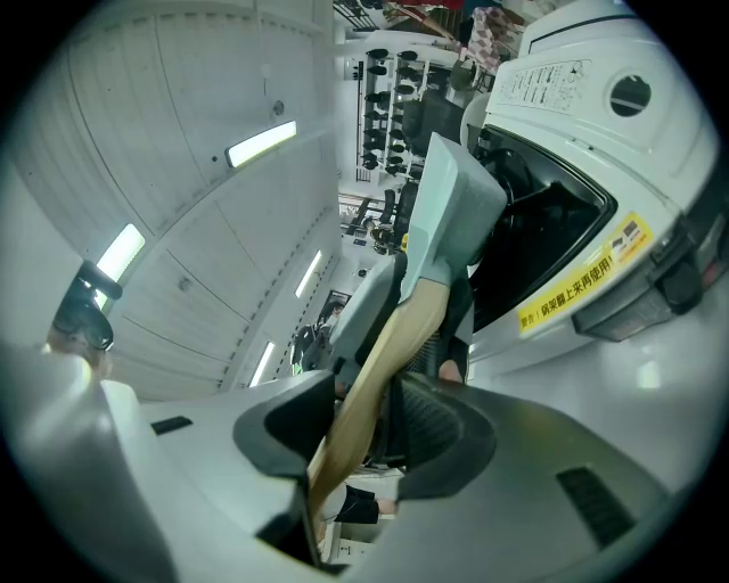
* **the surface at 272,372 camera distance:** 3.3 m
* **direct distance the surface at 424,144–the surface at 289,281:** 3.0 m
* **more distant: the surface at 245,368 or the surface at 424,144:** the surface at 245,368
* **farther target (the surface at 289,281, the surface at 250,292):** the surface at 289,281
* **estimated depth of the surface at 311,145:** 2.5 m
* **the surface at 279,236 depth estimate:** 2.7 m
* **straight-line distance the surface at 250,292 to the surface at 245,368:** 1.3 m
* **est. distance the surface at 272,372 to the surface at 311,145:** 4.7 m
